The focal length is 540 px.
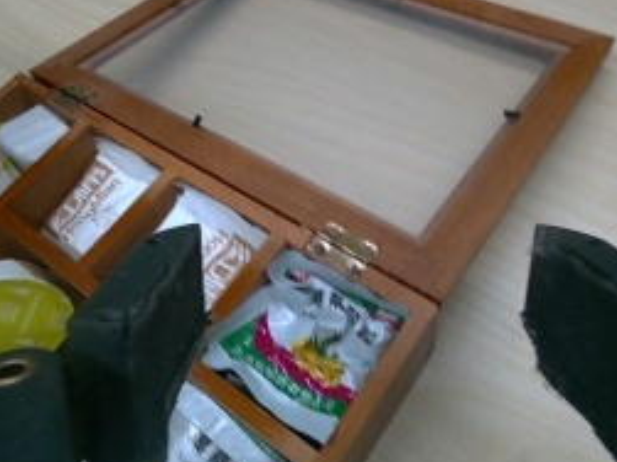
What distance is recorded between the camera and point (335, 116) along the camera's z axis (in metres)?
0.30

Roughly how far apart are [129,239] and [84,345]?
17.0 centimetres

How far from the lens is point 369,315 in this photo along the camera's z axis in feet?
0.65

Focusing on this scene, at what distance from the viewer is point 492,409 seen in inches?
8.51

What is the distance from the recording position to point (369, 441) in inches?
7.75

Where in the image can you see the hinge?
[340,246]

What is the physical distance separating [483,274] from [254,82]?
18.1 centimetres

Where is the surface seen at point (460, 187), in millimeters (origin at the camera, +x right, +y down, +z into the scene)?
(64, -18, 224)

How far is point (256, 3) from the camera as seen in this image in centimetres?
36.7

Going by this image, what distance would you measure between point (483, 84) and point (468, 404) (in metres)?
0.18

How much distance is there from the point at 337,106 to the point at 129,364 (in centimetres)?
26.0

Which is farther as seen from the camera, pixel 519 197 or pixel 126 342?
pixel 519 197

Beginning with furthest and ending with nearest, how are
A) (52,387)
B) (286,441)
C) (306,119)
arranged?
(306,119) → (286,441) → (52,387)

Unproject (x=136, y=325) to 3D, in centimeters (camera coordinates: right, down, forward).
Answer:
(-2.2, 1.2, 6.8)

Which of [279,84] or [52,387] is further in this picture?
[279,84]

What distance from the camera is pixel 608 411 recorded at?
0.07 m

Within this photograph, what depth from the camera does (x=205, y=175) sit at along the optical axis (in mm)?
234

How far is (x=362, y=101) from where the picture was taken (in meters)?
0.31
